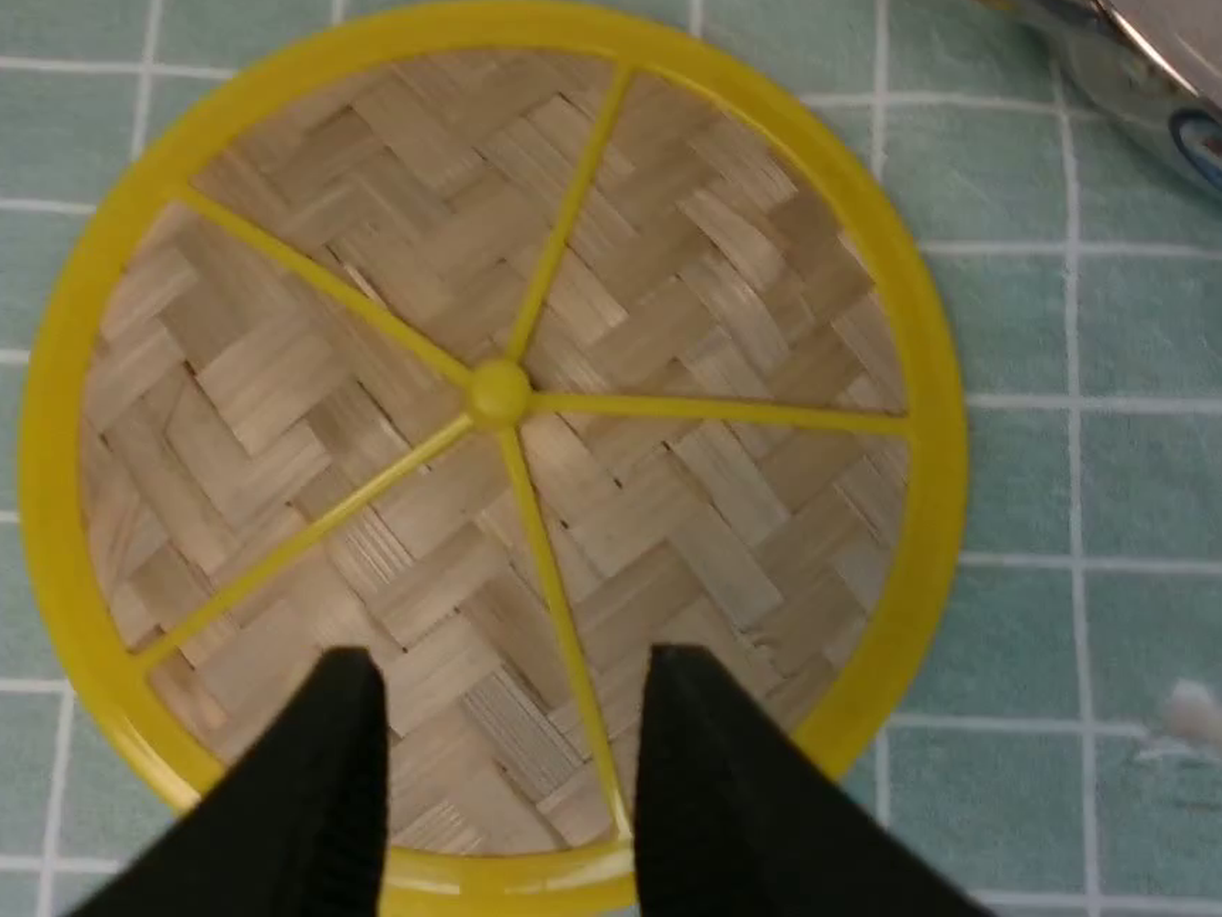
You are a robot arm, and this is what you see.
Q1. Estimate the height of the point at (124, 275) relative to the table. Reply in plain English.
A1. It's 17 millimetres up.

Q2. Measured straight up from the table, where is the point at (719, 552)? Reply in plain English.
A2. It's 27 millimetres up.

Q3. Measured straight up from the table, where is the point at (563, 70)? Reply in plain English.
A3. It's 19 millimetres up.

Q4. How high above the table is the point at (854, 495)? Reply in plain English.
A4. It's 22 millimetres up.

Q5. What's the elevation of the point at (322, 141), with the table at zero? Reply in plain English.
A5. It's 21 millimetres up.

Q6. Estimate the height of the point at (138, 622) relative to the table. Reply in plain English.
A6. Its height is 18 millimetres.

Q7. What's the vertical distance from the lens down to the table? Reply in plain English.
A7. It's 306 millimetres up.

